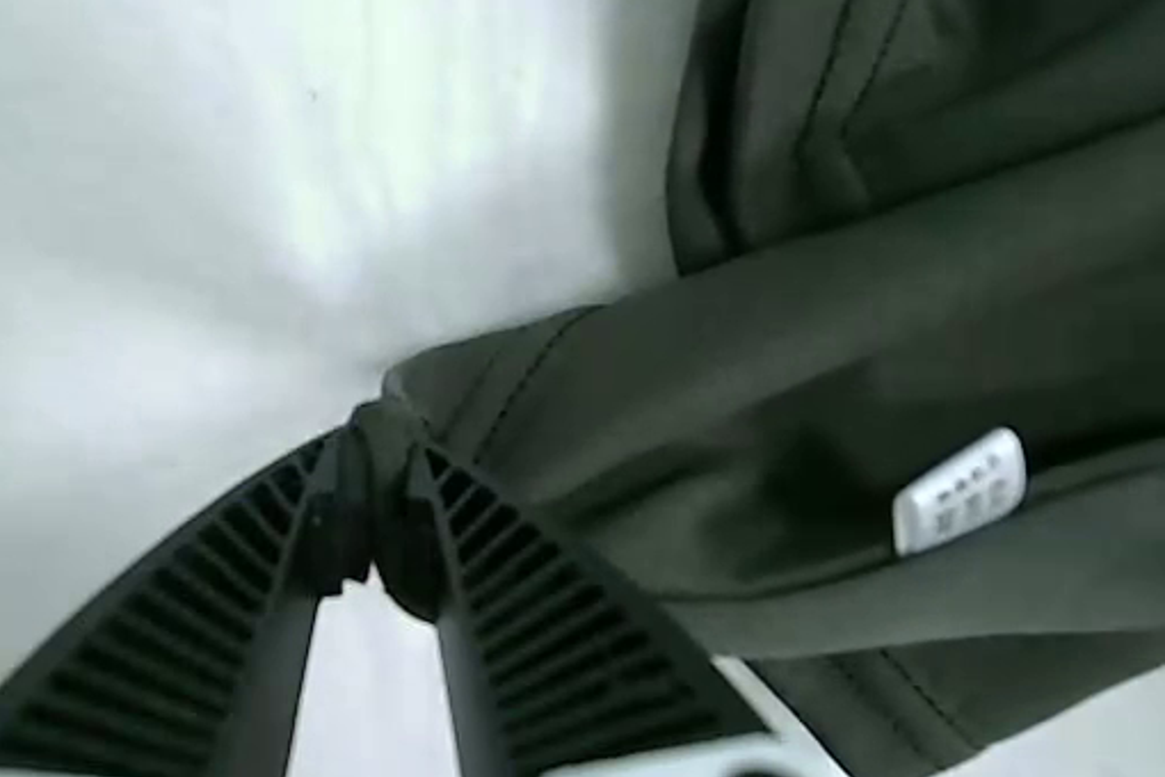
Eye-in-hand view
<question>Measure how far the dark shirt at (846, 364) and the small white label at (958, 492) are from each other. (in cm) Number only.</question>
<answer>2.5</answer>
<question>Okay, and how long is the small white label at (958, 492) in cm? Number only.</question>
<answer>2.1</answer>
